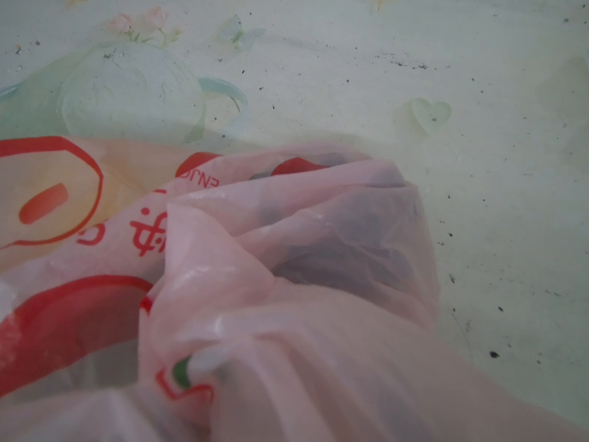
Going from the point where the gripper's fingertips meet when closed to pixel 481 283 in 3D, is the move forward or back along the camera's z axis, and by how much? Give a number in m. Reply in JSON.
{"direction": "forward", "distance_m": 0.082}

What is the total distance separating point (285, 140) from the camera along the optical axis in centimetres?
21.5

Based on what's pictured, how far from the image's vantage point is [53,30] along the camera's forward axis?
269 mm

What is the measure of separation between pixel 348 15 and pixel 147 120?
0.216 meters

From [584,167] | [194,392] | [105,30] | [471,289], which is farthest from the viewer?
[105,30]

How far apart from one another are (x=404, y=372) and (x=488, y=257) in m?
0.143

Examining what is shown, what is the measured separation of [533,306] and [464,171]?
101 millimetres

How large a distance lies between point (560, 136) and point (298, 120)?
0.216 m

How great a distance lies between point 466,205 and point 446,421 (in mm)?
162

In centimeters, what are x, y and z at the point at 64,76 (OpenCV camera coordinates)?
(-22.4, -13.2, 24.9)

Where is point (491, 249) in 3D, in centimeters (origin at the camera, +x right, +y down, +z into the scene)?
(14.5, 2.0, 18.1)

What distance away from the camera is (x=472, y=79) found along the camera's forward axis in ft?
0.746

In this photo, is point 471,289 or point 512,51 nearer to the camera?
point 471,289

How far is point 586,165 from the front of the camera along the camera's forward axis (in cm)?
19.8

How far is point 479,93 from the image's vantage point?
0.223 meters

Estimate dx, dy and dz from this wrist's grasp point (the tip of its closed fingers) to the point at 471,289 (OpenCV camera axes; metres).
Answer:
(0.126, -0.010, 0.081)

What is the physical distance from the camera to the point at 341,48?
244 mm

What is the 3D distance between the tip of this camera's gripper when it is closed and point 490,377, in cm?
14.9

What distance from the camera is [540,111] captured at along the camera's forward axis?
21.5 centimetres

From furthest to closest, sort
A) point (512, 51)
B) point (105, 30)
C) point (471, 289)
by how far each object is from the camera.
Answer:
point (105, 30)
point (512, 51)
point (471, 289)

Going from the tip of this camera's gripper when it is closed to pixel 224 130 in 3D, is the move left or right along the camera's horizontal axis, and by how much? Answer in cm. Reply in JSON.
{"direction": "left", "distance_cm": 6.1}

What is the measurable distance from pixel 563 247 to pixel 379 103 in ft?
0.564

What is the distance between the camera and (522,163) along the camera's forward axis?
0.658 ft

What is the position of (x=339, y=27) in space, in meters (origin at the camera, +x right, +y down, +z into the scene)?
(0.044, -0.177, 0.253)

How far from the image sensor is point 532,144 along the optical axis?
0.205 m

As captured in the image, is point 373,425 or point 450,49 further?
point 450,49

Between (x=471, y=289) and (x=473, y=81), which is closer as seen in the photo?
(x=471, y=289)
